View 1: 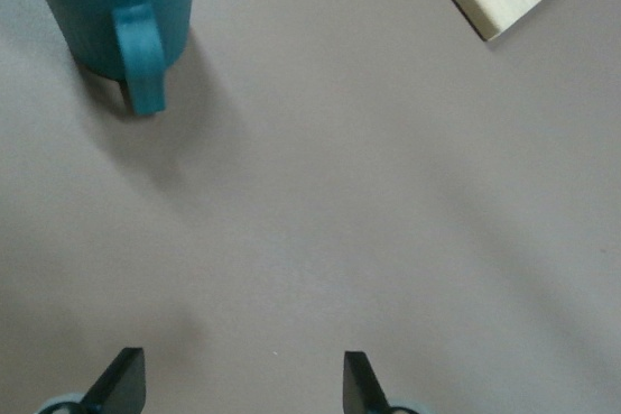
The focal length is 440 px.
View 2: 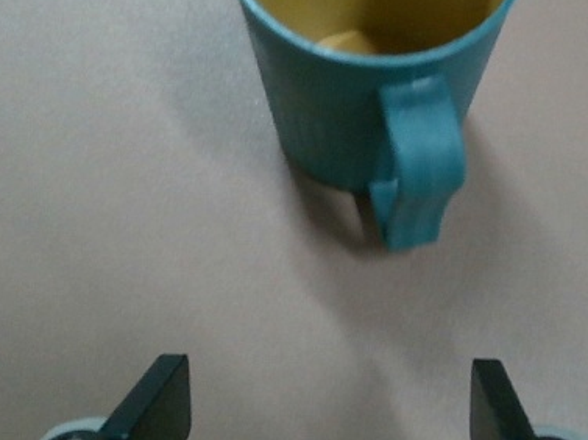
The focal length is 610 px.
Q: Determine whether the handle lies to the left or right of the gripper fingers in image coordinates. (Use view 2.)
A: right
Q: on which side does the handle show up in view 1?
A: left
